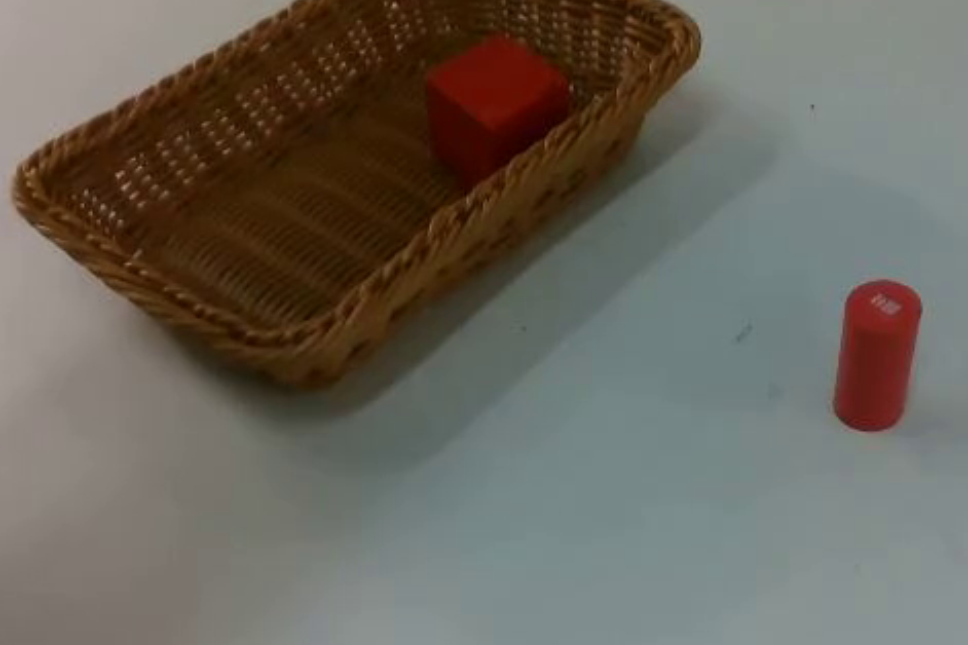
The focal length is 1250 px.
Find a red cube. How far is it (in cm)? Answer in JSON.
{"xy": [498, 97], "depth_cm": 58.4}
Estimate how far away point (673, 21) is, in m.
0.62
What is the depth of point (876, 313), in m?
0.48
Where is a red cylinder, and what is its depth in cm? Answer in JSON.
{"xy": [882, 313], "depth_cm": 48.0}
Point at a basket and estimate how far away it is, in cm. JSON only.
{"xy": [266, 200], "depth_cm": 62.9}
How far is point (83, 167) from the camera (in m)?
0.58
